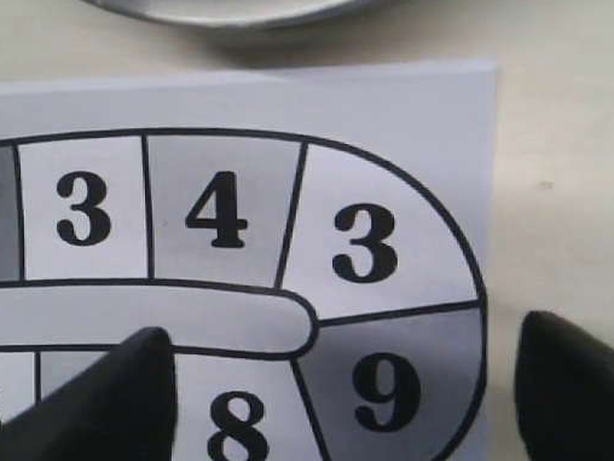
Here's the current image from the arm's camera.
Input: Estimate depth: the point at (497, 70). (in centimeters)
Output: 15.9cm
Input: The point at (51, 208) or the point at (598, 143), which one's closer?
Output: the point at (598, 143)
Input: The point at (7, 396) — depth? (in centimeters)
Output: 20.0cm
